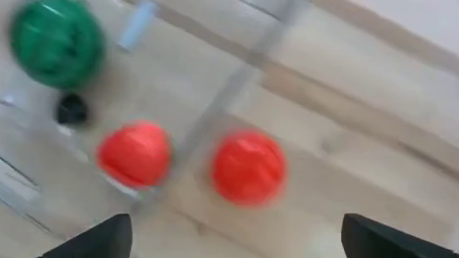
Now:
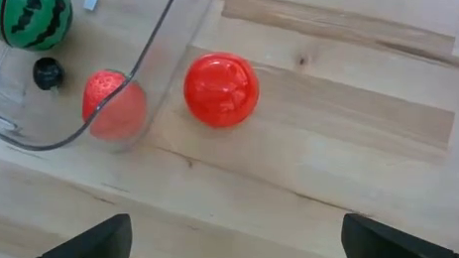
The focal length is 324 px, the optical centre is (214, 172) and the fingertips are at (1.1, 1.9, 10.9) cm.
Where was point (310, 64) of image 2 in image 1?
[337, 153]
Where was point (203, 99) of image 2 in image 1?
[230, 173]
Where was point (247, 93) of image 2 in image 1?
[274, 178]
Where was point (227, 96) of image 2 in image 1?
[255, 176]
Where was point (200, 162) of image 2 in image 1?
[212, 230]
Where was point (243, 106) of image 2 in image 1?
[268, 189]
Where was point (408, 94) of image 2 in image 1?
[417, 199]
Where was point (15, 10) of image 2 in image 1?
[51, 52]
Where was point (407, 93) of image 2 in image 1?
[416, 198]
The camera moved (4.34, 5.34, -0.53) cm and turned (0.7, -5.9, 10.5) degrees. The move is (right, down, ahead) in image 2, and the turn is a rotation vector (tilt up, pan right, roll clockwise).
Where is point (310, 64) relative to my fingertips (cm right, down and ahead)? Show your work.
In image 1: (337, 153)
Lens distortion: small
Corrected for the turn = (337, 153) rotated by (-0.7, 5.9, -10.5) degrees = (371, 130)
Disparity in y = 130 - 64 = 66 px
Pixels from centre = 130 - 172 = -42 px
Depth = (focal length * move down - pixels from centre * move ahead) / disparity = (324 * 5.34 - (-42) * (-0.53)) / 66 = (1730.16 - 22.26) / 66 = 1707.9 / 66 = 25.9 cm
Right of the camera = (x - centre x) * depth / focal length = (310 - 214) * 25.9 / 324 = 7.7 cm
Down from the camera = (y - centre y) * depth / focal length = (64 - 172) * 25.9 / 324 = -8.6 cm
From the fingertips = (right, down, depth) - fingertips = (7.7, -8.6, 25.9) - (1.1, 1.9, 10.9) = (6.6, -10.5, 15.0) cm
Between the fingers? no
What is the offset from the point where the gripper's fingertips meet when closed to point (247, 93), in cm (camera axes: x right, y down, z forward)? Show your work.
In image 1: (274, 178)
Lens distortion: small
Corrected for the turn = (274, 178) rotated by (-0.7, 5.9, -10.5) degrees = (310, 168)
Disparity in y = 168 - 93 = 75 px
Pixels from centre = 168 - 172 = -4 px
Depth = (focal length * move down - pixels from centre * move ahead) / disparity = (324 * 5.34 - (-4) * (-0.53)) / 75 = (1730.16 - 2.12) / 75 = 1728.04 / 75 = 23.0 cm
Right of the camera = (x - centre x) * depth / focal length = (247 - 214) * 23.0 / 324 = 2.3 cm
Down from the camera = (y - centre y) * depth / focal length = (93 - 172) * 23.0 / 324 = -5.6 cm
From the fingertips = (right, down, depth) - fingertips = (2.3, -5.6, 23.0) - (1.1, 1.9, 10.9) = (1.2, -7.5, 12.1) cm
Between the fingers? no
